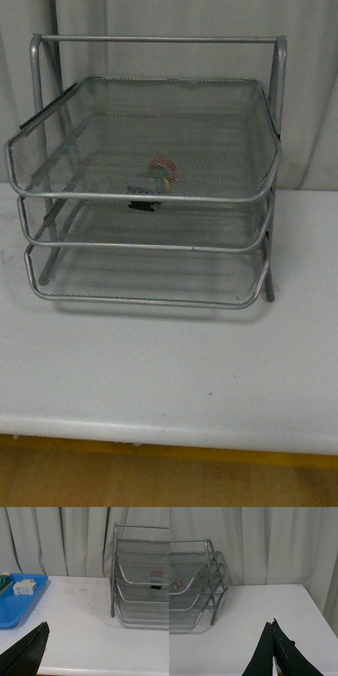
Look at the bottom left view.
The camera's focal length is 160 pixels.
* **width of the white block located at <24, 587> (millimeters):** 85
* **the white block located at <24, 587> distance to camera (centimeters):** 58.3
